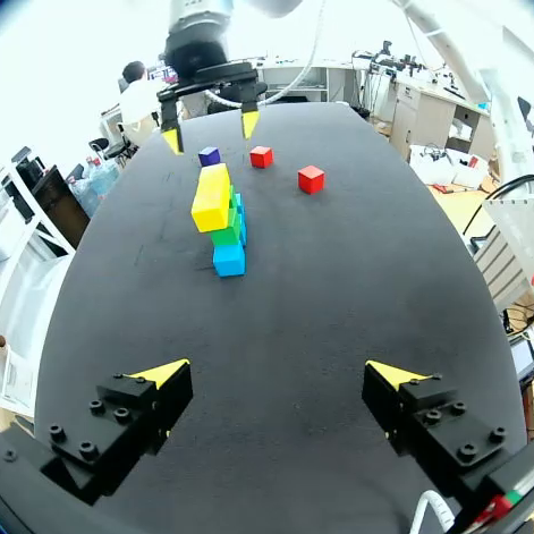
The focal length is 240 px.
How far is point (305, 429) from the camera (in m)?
0.18
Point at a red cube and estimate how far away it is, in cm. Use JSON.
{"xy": [312, 178], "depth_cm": 33.5}
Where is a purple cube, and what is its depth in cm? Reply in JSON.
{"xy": [209, 155], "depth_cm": 41.4}
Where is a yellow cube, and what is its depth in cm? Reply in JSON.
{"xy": [211, 203], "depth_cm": 22.7}
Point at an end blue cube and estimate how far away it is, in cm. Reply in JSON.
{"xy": [228, 257], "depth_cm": 26.1}
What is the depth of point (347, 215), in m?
0.33
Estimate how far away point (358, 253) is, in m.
0.29
